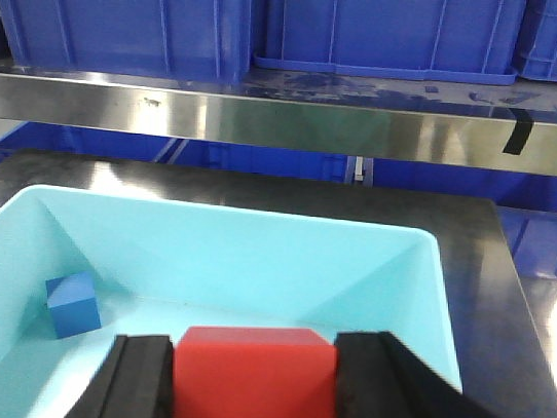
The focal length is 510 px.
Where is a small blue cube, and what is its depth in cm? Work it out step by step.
Location: (71, 293)
Edge pixels: (66, 277), (79, 333)
Apparent size = √((79 - 66)² + (333 - 277)²) = 57 px
True size ≈ 4.6 cm
Depth = focal length · true size / apparent size = 510 · 4.6 / 57 = 41.2 cm
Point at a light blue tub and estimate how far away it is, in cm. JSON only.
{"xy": [174, 266], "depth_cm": 42.2}
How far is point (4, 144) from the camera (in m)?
1.232
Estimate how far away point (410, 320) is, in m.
0.365
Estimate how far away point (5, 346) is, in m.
0.389
